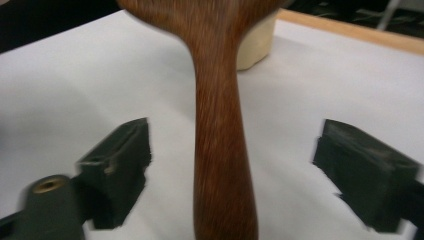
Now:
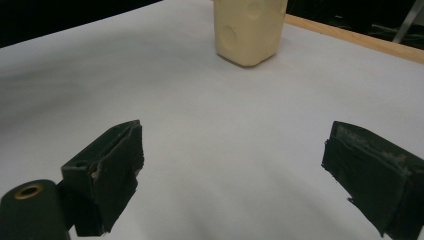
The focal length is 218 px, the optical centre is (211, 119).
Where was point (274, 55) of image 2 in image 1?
[267, 55]
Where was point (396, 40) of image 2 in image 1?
[382, 25]
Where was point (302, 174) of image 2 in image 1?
[311, 189]
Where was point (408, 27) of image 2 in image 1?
[393, 11]
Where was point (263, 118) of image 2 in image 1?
[263, 128]
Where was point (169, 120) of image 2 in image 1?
[163, 137]
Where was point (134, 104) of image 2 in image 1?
[124, 122]
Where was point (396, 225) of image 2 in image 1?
on the gripper
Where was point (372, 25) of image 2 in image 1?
[357, 11]
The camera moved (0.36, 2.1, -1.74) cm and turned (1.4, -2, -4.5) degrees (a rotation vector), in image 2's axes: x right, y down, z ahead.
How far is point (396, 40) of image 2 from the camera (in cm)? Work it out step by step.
Match in image 1: (382, 25)
Lens distortion: small
Corrected for the turn = (382, 25) rotated by (-1.4, 2, 4.5) degrees = (400, 43)
Disparity in x = 400 - 396 = 4 px, too small to triangulate
Depth by eye ~ 134.3 cm
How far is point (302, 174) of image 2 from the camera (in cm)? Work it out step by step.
Match in image 1: (311, 189)
Lens distortion: small
Corrected for the turn = (311, 189) rotated by (-1.4, 2, 4.5) degrees = (315, 204)
Disparity in y = 204 - 174 = 30 px
Pixels from centre = 204 - 119 = 85 px
Depth = (focal length * move down - pixels from centre * move ahead) / disparity = (218 * 2.1 - 85 * (-1.74)) / 30 = (457.8 - (-147.9)) / 30 = 605.7 / 30 = 20.2 cm
